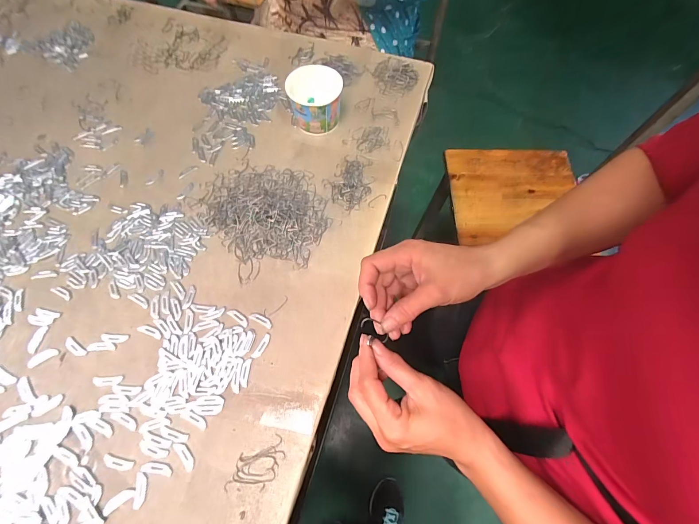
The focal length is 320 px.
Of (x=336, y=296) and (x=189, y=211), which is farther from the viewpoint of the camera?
(x=189, y=211)

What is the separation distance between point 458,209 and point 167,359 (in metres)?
0.62

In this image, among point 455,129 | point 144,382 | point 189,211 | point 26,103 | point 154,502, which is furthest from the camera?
point 455,129

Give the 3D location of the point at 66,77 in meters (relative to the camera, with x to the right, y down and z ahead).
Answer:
(-0.556, -0.364, 0.638)

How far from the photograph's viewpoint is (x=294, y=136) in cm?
58.5

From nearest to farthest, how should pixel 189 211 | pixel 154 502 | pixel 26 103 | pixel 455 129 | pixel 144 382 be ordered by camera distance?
pixel 154 502 < pixel 144 382 < pixel 189 211 < pixel 26 103 < pixel 455 129

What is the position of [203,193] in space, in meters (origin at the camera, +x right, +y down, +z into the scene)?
(-0.242, -0.114, 0.536)

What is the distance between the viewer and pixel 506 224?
2.291ft

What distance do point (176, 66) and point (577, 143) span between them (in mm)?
2117

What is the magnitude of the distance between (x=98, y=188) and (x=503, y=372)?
2.136 ft

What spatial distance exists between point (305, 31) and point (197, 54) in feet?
0.86

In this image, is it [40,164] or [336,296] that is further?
[40,164]

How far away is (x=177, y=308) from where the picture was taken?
1.509ft

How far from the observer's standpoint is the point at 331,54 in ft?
2.17

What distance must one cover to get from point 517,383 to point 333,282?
0.26 meters

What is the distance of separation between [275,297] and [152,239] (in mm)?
218

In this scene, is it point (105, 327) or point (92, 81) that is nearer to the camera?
point (105, 327)

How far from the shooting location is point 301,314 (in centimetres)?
46.1

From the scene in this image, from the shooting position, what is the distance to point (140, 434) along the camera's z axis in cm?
39.6

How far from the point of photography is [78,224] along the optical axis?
0.51 m

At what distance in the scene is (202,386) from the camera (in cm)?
41.8

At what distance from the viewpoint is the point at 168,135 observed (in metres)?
0.58

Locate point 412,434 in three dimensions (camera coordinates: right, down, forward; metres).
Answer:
(0.049, 0.135, 0.254)
